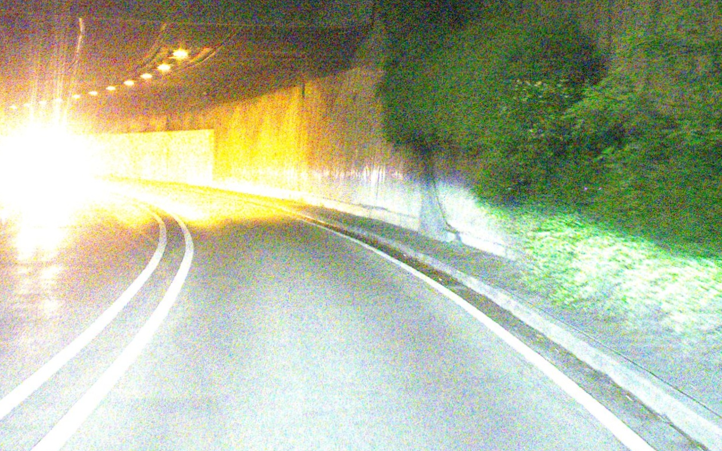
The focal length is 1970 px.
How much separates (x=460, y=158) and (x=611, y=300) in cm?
1814

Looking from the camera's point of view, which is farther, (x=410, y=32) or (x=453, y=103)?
(x=410, y=32)

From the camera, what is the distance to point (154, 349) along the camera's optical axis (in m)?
15.4

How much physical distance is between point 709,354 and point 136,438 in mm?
4429

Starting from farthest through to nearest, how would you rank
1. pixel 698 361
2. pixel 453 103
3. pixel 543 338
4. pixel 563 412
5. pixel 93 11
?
1. pixel 93 11
2. pixel 453 103
3. pixel 543 338
4. pixel 698 361
5. pixel 563 412

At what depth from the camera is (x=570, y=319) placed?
58.4 feet

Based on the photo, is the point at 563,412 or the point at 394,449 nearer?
the point at 394,449

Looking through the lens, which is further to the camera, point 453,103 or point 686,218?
point 453,103

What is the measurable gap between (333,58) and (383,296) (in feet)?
125

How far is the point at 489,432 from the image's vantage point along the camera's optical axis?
36.3 ft

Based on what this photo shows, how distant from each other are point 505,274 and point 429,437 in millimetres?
13715

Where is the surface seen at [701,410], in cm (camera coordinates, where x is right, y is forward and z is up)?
(196, 1131, -106)

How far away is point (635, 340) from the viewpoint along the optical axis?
15.7 metres

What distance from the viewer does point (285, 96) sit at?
235 feet

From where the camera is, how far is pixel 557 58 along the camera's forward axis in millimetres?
25669

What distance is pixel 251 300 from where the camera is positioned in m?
20.9

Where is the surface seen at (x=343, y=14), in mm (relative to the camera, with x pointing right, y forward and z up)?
(-438, 49073, 5253)

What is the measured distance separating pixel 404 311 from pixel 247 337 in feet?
10.7

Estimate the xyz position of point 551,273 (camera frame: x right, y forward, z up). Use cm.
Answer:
(198, 2037, -50)

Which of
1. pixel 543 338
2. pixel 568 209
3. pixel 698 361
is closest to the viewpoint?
pixel 698 361

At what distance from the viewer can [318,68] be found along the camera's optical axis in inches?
2471

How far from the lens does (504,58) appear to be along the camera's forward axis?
27059mm

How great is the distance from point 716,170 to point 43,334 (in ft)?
19.2
